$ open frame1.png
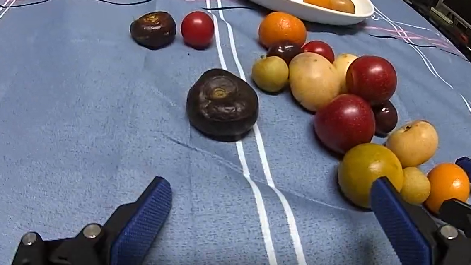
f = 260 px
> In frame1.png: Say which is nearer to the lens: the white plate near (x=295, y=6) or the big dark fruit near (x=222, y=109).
the big dark fruit
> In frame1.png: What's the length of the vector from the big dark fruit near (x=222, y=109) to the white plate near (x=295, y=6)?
about 173 millimetres
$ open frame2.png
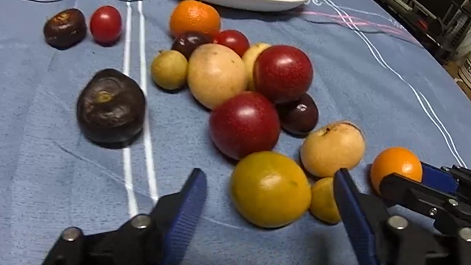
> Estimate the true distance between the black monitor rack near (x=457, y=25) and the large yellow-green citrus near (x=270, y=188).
about 1495 millimetres
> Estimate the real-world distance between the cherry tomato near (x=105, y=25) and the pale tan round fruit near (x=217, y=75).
about 110 millimetres
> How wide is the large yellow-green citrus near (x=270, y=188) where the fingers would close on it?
about 37 millimetres
